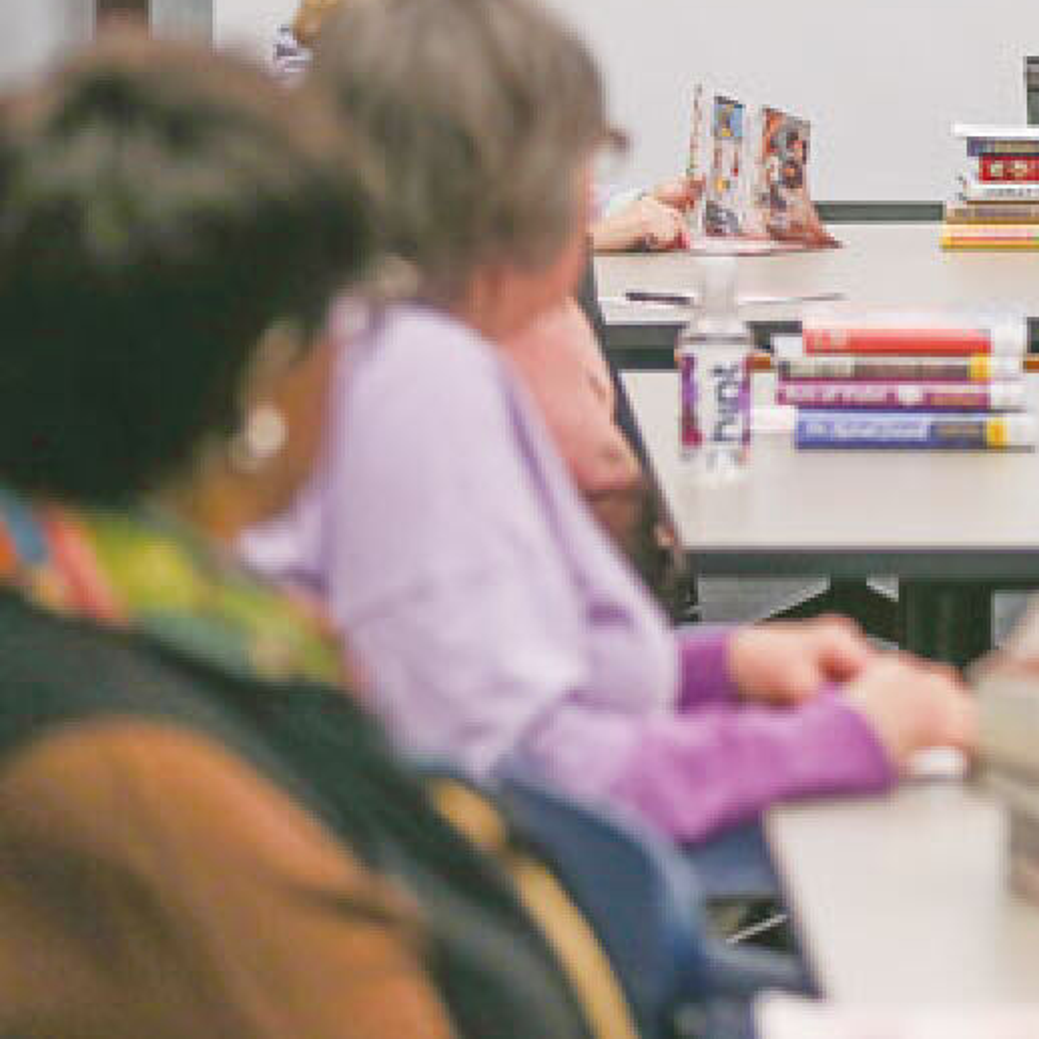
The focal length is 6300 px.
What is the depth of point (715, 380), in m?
6.246
